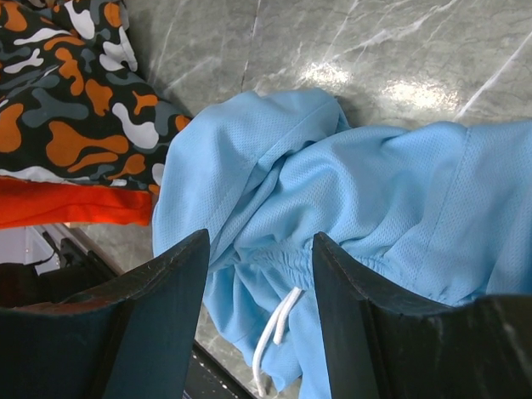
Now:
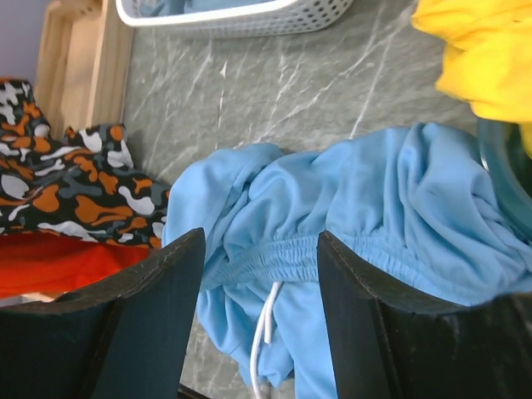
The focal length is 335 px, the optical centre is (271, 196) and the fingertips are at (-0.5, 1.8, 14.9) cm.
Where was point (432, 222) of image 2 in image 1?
out of view
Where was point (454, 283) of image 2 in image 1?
out of view
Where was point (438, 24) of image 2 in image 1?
out of view
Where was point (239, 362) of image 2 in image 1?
[242, 352]
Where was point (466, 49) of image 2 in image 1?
out of view
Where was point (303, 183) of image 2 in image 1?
[364, 182]
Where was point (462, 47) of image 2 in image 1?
out of view
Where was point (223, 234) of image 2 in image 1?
[234, 236]
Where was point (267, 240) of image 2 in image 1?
[295, 244]
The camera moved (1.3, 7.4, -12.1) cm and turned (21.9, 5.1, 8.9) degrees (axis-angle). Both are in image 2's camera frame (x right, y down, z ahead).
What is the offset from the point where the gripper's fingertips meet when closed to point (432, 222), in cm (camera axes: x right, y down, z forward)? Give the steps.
In image 1: out of view, so can't triangulate
Depth by eye ≈ 20.3 cm
Right of the camera = (x − centre x) × depth / focal length = (432 − 271) × 20.3 / 335 = 9.8 cm
Down from the camera = (y − centre y) × depth / focal length = (222 − 196) × 20.3 / 335 = 1.6 cm
Offset = (right, down, depth) − fingertips = (9.8, 1.6, 20.3) − (-0.5, 1.8, 14.9) = (10.3, -0.2, 5.4) cm
Between the fingers? no
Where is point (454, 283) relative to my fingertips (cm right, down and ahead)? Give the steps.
In image 1: out of view, so can't triangulate
Depth by eye ≈ 20.4 cm
Right of the camera ≈ 11.3 cm
Down from the camera ≈ 5.4 cm
Offset = (right, down, depth) − fingertips = (11.3, 5.4, 20.4) − (-0.5, 1.8, 14.9) = (11.8, 3.6, 5.5) cm
Between the fingers? no
